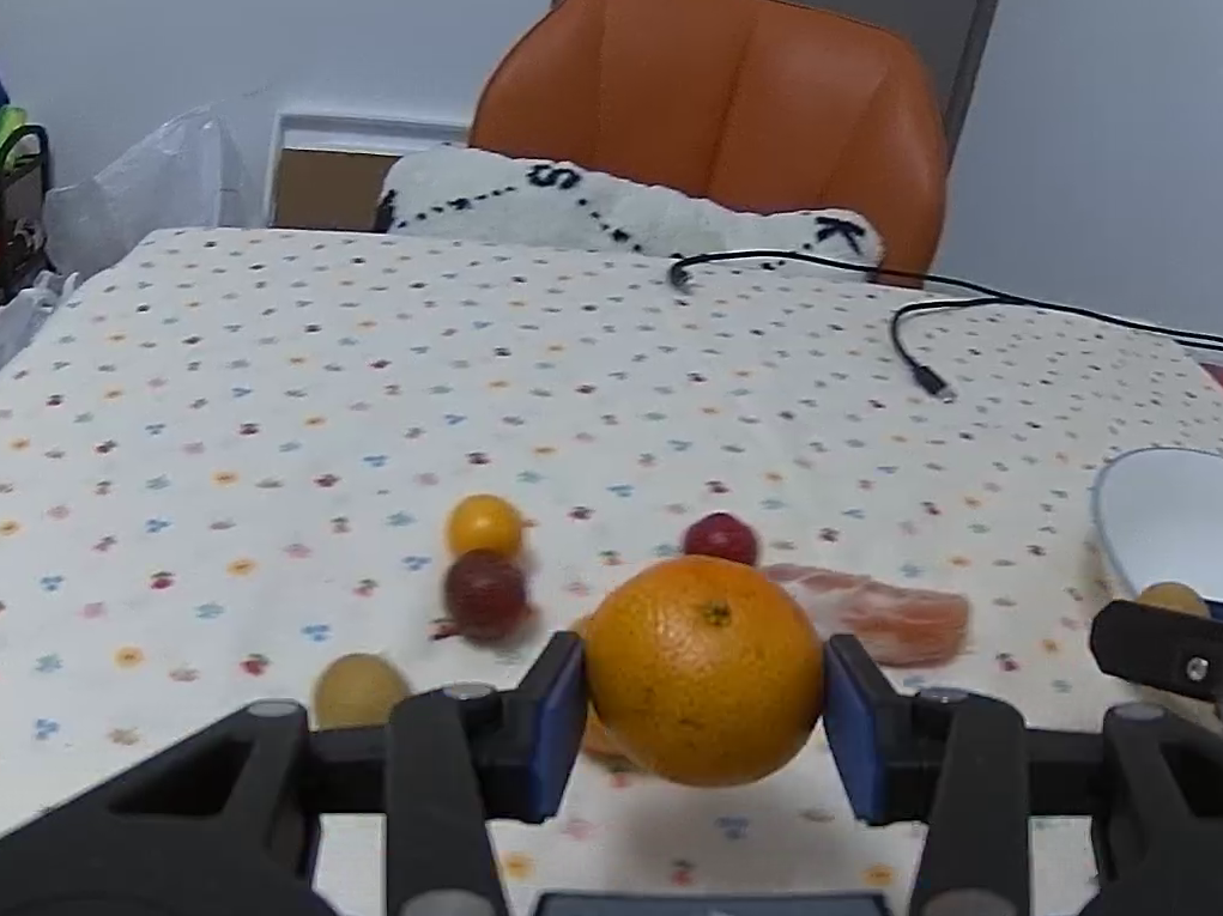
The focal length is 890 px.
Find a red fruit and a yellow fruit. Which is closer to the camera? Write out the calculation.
Red fruit: at (483, 592), depth ≈ 23.4 cm
Yellow fruit: at (703, 656), depth ≈ 13.4 cm
Compare the depths: 13.4 < 23.4
Closer: yellow fruit
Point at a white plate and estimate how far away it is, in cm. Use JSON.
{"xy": [1222, 527], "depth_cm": 35.7}
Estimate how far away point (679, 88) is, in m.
0.88
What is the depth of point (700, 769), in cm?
13.4
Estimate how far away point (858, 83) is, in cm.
85.2
